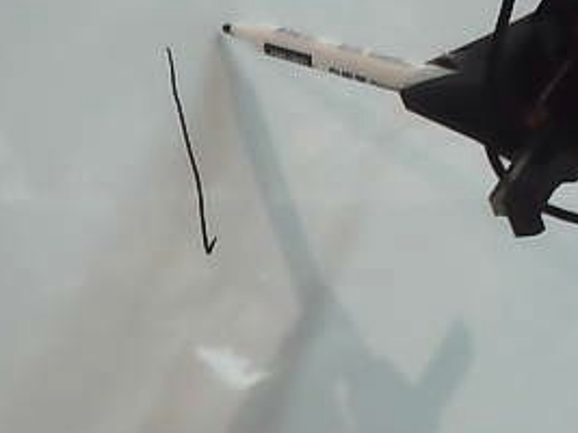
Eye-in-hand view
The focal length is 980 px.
- Give me the depth of point x=104, y=33. [mm] Return JSON.
- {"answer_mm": 474}
- What's the distance to point x=167, y=392 from the camera position, in mm? Return JSON.
- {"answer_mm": 497}
- How far does point x=524, y=310 lie from the point of view of this shot, in mm? Return JSON.
- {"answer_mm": 610}
- From where this photo was taken, how far away is point x=362, y=230, in mm? Return JSON.
- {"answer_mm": 550}
